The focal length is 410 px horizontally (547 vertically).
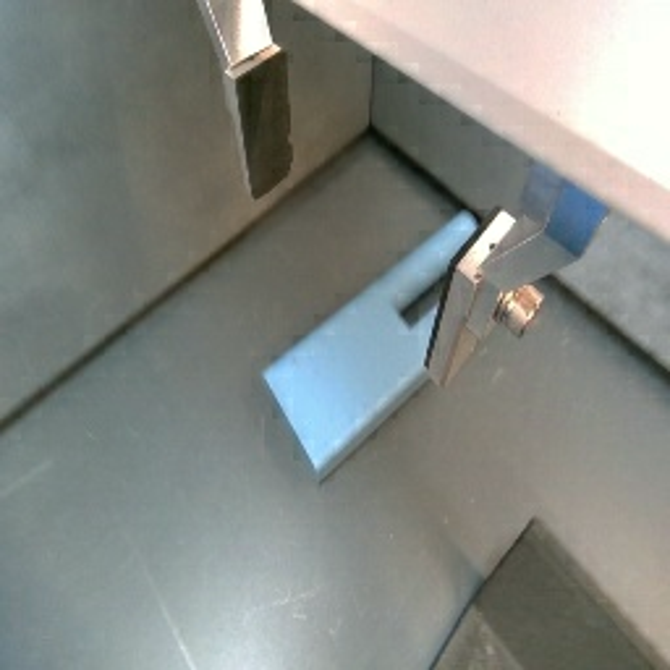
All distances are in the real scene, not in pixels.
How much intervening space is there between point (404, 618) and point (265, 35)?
0.182 m

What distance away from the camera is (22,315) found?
21.4cm

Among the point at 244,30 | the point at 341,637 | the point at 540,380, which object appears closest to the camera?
the point at 244,30

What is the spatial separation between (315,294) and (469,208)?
11.6 centimetres

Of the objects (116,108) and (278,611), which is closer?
(278,611)

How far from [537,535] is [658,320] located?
0.439 ft

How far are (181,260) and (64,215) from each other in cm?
6.4

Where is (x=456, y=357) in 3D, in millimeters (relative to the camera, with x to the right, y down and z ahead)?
(40, 5, 127)

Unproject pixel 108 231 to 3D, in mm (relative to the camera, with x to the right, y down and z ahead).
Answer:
(-124, -44, 231)

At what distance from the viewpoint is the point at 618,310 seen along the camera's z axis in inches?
9.12

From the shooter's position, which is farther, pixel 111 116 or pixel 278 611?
pixel 111 116

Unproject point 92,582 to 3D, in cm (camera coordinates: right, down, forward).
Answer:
(-10.9, 8.6, 18.8)

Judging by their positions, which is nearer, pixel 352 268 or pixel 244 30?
pixel 244 30

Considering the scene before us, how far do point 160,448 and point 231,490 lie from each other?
0.142 ft

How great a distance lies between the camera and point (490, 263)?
0.103 metres

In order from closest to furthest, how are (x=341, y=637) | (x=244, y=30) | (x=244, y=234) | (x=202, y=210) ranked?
(x=244, y=30) < (x=341, y=637) < (x=202, y=210) < (x=244, y=234)

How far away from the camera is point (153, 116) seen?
237mm

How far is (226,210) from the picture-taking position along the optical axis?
26.4 centimetres

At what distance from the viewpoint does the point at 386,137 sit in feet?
1.019

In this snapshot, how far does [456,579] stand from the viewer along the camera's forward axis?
18.7 cm

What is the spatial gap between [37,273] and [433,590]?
0.767 ft

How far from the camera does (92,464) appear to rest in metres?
0.212

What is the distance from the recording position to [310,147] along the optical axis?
290 mm
